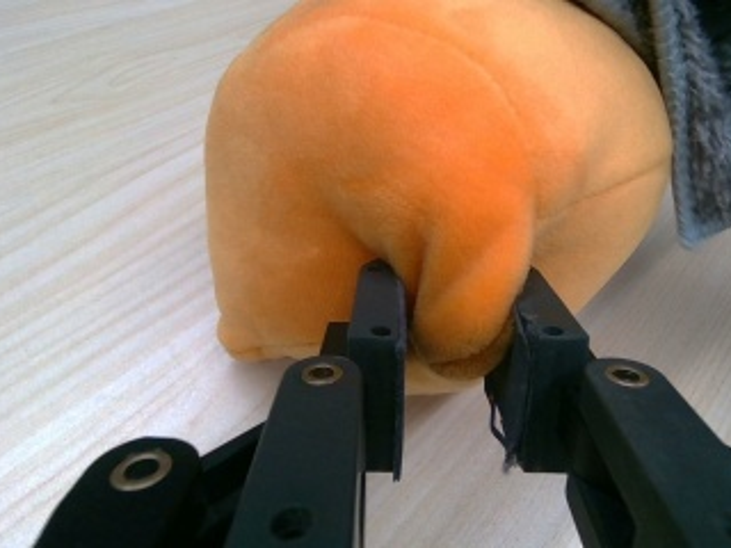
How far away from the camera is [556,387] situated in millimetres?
75

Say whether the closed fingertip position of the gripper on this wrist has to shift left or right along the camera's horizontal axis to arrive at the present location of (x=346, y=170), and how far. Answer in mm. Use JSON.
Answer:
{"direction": "left", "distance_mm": 22}

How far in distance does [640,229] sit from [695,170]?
0.028 meters

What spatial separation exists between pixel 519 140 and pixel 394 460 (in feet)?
0.212

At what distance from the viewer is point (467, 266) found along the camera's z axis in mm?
82

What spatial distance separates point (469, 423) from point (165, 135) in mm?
181

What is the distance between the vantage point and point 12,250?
189 mm

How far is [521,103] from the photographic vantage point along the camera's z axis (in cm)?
9.7

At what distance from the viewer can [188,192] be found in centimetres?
21.0

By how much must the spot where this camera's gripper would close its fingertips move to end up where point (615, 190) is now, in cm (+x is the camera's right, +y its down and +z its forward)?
(4.1, -2.7, 0.1)

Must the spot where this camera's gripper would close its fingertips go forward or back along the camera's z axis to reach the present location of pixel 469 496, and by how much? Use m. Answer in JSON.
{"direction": "forward", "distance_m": 0.032}

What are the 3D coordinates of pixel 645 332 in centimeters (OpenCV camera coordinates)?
(10.7, 2.2, 18.2)

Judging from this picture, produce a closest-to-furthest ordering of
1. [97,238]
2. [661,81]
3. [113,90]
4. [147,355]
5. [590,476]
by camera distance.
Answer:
[590,476], [661,81], [147,355], [97,238], [113,90]

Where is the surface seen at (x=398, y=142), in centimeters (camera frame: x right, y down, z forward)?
(0.7, -2.6, 9.7)

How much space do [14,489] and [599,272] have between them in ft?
0.542

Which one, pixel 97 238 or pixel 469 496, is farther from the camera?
pixel 97 238

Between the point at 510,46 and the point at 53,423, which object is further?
the point at 53,423

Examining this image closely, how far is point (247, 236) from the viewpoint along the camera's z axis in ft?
0.344

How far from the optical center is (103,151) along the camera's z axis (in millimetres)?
222

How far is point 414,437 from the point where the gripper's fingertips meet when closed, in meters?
0.061

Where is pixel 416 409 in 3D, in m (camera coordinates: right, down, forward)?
(0.017, 0.044, 0.160)

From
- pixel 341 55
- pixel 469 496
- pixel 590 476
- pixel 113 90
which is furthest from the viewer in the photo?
pixel 113 90

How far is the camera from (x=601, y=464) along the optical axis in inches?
2.62

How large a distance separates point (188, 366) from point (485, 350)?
11.1 centimetres

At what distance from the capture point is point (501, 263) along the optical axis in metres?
0.081

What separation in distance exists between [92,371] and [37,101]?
0.149 m
